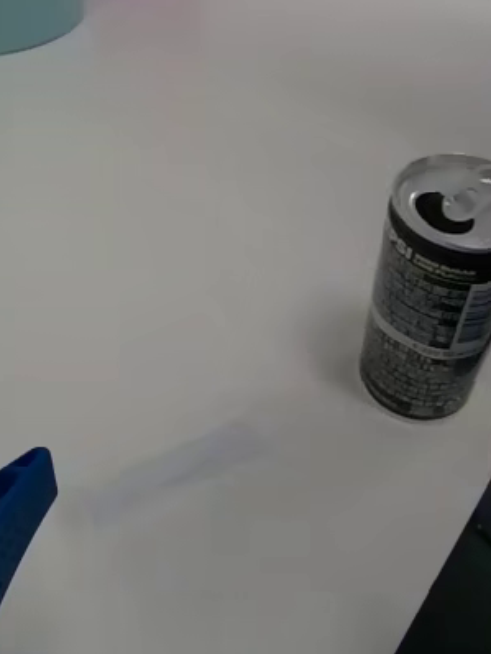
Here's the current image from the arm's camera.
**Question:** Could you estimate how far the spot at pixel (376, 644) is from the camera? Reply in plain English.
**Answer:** The camera depth at the spot at pixel (376, 644) is 22.2 cm.

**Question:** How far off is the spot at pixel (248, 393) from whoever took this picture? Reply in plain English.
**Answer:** The distance between the camera and the spot at pixel (248, 393) comes out to 29.1 cm.

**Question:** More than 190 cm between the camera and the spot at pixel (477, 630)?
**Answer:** No.

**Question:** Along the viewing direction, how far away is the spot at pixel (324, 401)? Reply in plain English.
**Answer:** The range from the camera to the spot at pixel (324, 401) is 28.6 cm.

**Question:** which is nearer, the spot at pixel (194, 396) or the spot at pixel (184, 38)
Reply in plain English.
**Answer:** The nearer to the camera, of the spot at pixel (194, 396) and the spot at pixel (184, 38), is the spot at pixel (194, 396).

